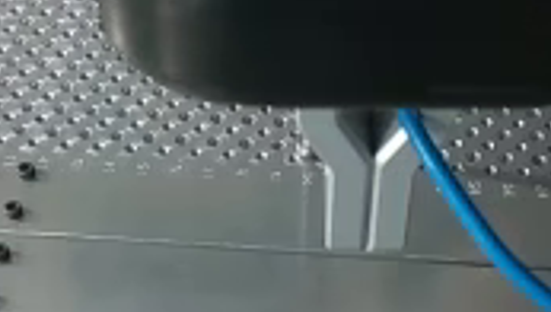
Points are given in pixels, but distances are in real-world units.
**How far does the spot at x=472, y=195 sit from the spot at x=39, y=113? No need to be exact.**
27 centimetres.

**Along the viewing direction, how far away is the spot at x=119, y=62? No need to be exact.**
65 centimetres.

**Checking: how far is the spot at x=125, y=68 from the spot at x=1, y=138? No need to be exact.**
9 centimetres.

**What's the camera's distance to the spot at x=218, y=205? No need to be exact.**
56 centimetres.

